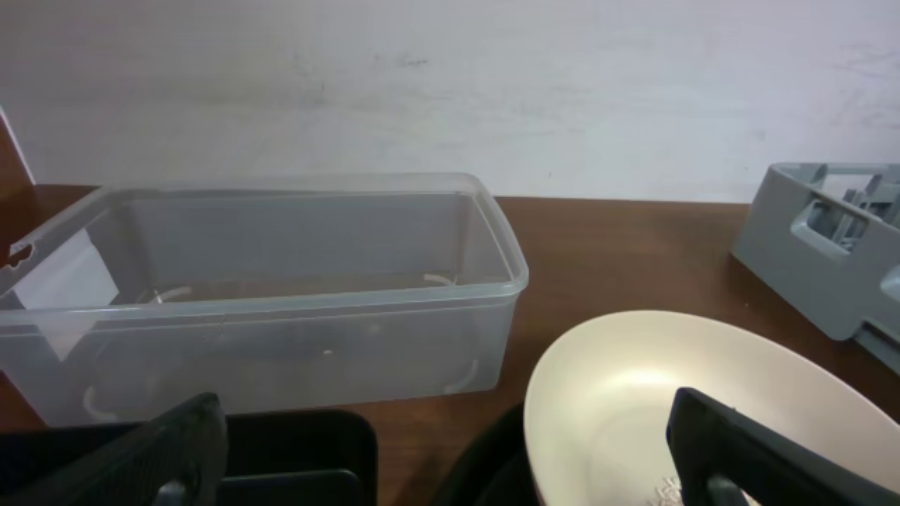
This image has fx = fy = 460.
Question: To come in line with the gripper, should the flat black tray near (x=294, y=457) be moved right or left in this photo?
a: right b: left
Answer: a

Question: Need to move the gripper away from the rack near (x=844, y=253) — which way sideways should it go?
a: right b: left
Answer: b

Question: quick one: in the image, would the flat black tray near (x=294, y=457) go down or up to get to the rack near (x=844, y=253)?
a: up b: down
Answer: a

